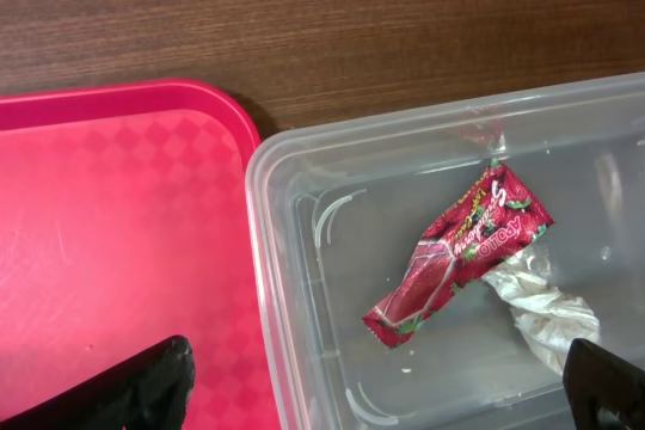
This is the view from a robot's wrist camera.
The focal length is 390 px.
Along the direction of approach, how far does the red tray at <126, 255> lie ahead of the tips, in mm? 124
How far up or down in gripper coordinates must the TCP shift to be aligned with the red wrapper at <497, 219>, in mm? 36 down
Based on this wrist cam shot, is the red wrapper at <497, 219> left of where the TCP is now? No.
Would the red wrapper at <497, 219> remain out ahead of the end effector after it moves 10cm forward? Yes.
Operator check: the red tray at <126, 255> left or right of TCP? left
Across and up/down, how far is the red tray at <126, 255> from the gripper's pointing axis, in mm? 150 left; 46 down
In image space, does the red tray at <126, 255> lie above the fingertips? Yes.
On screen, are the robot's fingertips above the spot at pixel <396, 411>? Yes.
